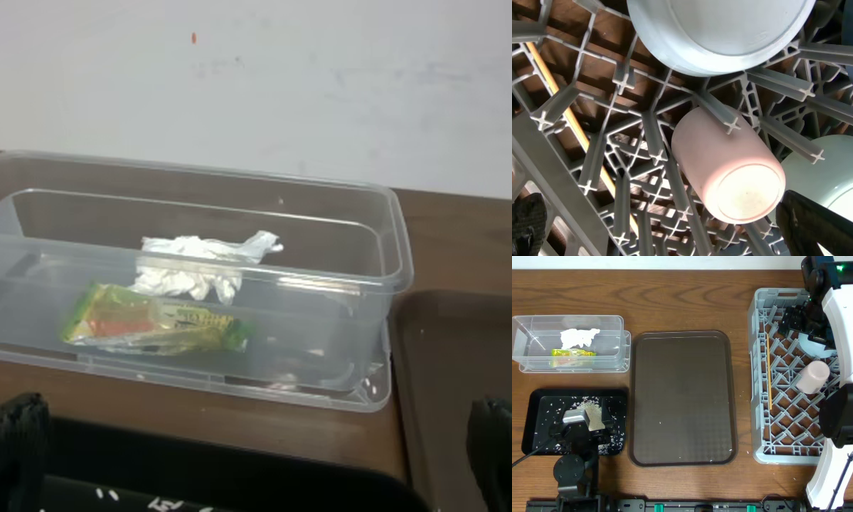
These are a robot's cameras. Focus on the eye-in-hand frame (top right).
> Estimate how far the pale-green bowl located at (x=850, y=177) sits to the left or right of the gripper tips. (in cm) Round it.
Right by 15 cm
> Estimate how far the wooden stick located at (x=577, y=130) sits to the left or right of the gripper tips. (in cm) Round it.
Left by 8 cm
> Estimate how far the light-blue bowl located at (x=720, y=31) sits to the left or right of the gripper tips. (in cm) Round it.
Right by 3 cm
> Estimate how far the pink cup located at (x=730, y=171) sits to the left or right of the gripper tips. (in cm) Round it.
Right by 5 cm
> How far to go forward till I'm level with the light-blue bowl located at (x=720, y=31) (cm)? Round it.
7 cm
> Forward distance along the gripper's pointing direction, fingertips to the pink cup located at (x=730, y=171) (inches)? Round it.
2 in
